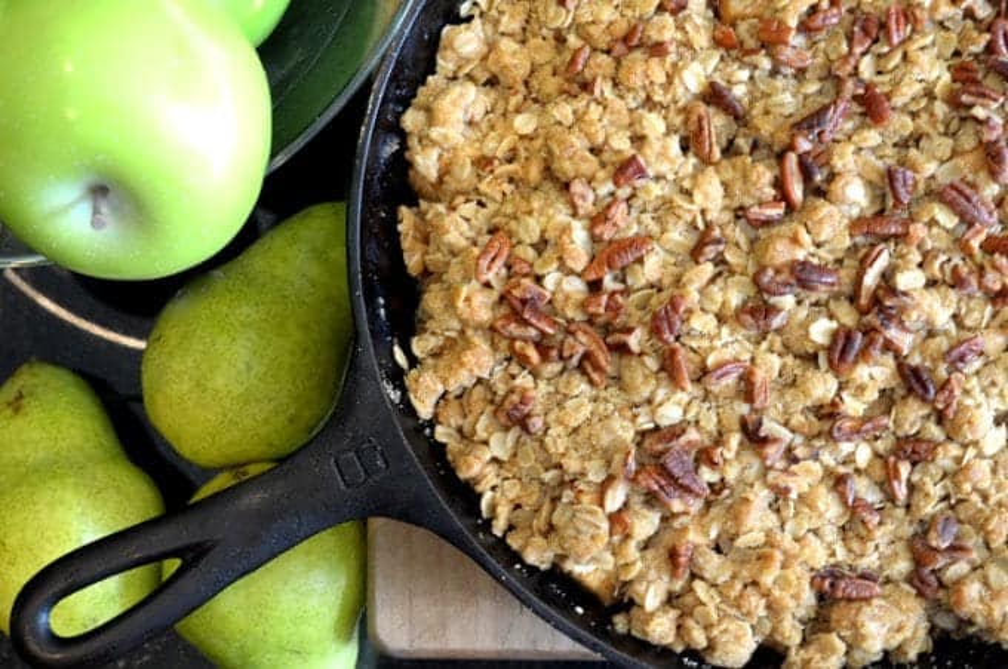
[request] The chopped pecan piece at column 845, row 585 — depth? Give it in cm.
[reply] Around 56.9 cm
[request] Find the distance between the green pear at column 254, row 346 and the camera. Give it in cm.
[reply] Around 64.4 cm
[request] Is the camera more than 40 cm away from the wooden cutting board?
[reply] Yes
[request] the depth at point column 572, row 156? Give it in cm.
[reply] Around 57.7 cm
